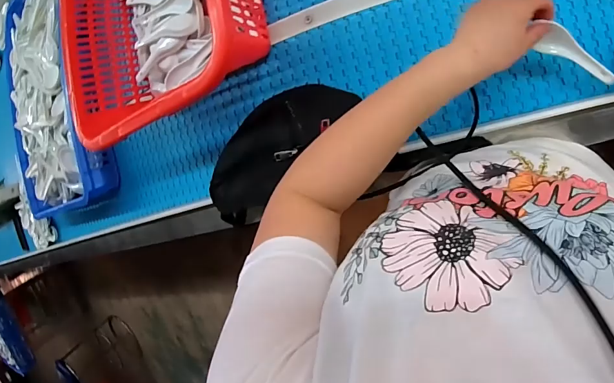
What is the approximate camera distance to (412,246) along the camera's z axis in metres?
0.244

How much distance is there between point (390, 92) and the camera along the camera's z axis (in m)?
0.347

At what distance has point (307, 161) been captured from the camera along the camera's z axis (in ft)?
1.186

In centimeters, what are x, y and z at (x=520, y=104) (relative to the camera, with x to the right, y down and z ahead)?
(26.0, -10.9, 43.0)

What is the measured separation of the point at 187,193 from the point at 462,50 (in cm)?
55.2

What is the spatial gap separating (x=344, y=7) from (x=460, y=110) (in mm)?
213

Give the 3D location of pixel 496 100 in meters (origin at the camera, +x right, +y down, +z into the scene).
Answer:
(0.231, -0.115, 0.441)

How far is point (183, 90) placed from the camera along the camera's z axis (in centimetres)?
43.8

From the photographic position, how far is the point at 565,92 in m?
0.399

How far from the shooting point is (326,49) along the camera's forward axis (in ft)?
1.730

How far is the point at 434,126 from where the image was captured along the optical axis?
0.487m

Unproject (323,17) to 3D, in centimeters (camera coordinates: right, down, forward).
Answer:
(1.1, -23.7, 51.5)

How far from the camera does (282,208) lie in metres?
0.359

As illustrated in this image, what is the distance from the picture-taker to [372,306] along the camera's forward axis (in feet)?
0.731
